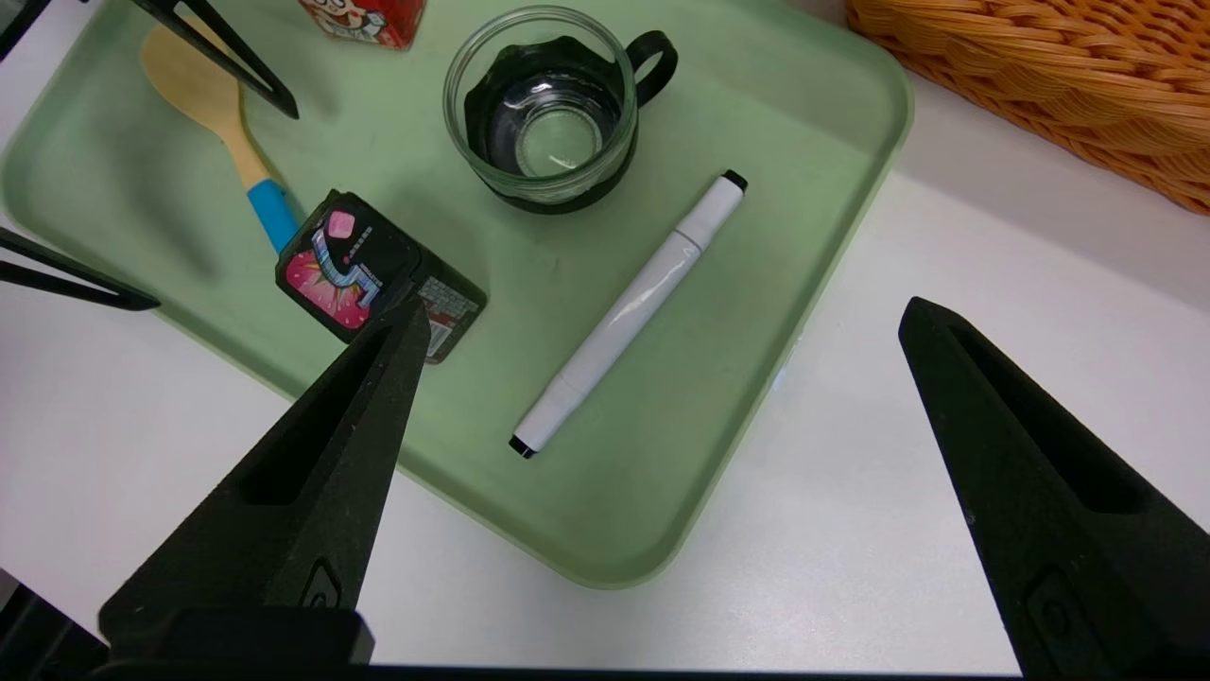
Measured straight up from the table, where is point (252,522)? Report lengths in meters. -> Approximately 0.208 metres
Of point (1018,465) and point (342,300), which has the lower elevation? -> Point (342,300)
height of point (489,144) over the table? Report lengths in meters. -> Approximately 0.024 metres
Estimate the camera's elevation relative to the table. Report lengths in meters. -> Approximately 0.275 metres
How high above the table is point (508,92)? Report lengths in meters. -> Approximately 0.027 metres
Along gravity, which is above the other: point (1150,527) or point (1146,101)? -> Point (1150,527)
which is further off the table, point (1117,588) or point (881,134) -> Point (1117,588)
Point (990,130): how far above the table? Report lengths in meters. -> Approximately 0.000 metres
